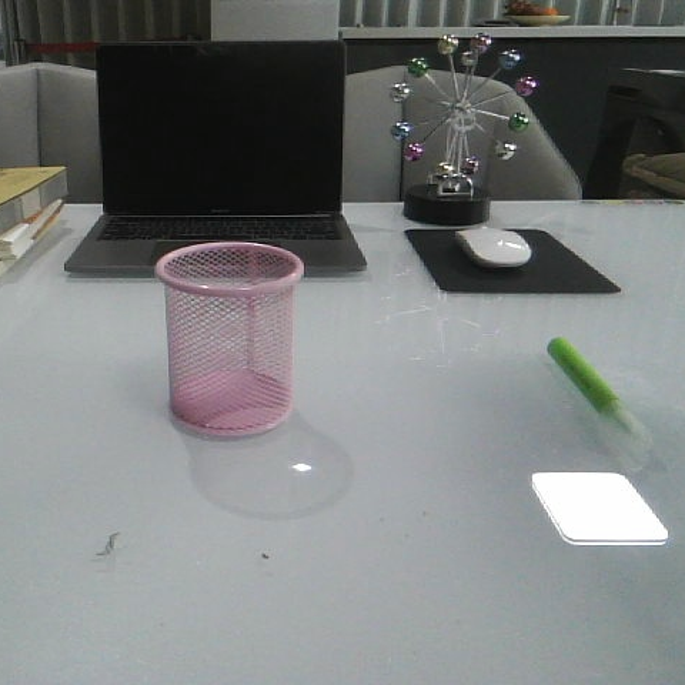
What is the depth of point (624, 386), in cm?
49.3
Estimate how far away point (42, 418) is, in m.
0.458
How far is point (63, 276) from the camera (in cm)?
70.5
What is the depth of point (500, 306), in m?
0.630
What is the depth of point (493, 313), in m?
0.617
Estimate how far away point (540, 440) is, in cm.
43.0
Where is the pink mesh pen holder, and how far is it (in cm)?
(231, 304), 39.3 cm
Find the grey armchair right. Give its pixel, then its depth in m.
(404, 127), 1.144 m
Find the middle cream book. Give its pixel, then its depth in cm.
(7, 246), 69.6 cm
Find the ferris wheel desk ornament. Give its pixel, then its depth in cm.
(450, 197), 87.6 cm
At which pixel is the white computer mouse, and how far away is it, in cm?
(490, 246), 70.2 cm
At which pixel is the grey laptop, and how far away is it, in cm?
(199, 143), 86.7 cm
